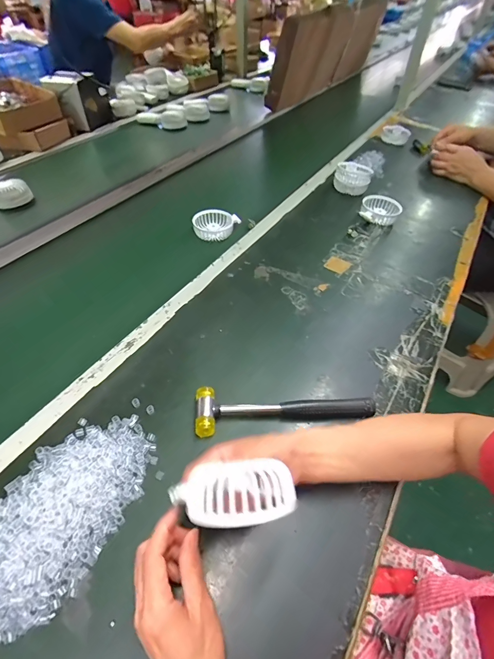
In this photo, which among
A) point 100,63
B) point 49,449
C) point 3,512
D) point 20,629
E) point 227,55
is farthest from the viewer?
point 227,55

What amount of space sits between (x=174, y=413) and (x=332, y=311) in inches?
12.56

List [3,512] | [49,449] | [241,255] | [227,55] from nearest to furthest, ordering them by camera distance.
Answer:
1. [3,512]
2. [49,449]
3. [241,255]
4. [227,55]

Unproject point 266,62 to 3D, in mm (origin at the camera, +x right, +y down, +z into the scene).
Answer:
(111, -1544, 1995)

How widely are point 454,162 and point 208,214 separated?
2.388 ft

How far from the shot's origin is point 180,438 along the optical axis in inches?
17.24

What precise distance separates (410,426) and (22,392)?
0.768 meters

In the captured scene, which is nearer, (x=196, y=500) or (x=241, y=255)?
(x=196, y=500)

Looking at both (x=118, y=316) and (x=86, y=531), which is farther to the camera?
(x=118, y=316)

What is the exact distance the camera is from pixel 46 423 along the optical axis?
444 millimetres

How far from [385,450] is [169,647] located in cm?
26.6

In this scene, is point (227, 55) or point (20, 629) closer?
point (20, 629)

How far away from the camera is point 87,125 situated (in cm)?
113.8

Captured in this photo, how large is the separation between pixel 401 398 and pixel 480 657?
30.4 cm

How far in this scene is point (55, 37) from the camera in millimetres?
1400

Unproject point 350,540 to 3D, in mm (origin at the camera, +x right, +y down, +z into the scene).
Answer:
(112, 230, 376)

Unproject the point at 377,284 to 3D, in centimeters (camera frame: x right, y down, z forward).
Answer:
(25.5, -8.8, 67.2)

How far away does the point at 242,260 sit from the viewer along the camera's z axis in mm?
677

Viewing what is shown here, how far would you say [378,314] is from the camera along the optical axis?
2.004 feet

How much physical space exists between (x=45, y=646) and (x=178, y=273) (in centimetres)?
75.1

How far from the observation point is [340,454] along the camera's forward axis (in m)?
0.379

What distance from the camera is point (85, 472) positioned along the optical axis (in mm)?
384

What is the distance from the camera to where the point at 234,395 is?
491mm
